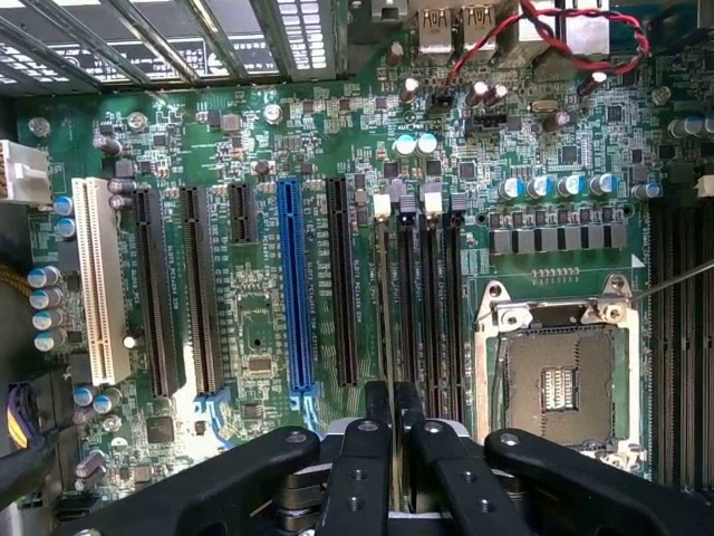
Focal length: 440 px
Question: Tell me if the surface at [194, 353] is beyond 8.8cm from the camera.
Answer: yep

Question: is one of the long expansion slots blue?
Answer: Yes, one is blue.

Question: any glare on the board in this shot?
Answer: Yes, there's a bright glare patch on the lower left part of the board.

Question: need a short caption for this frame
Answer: A black gripper reaches over a green motherboard inside a computer case.

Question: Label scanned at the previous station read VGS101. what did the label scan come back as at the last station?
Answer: The label scan read VGS101.

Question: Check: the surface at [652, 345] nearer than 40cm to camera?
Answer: yep

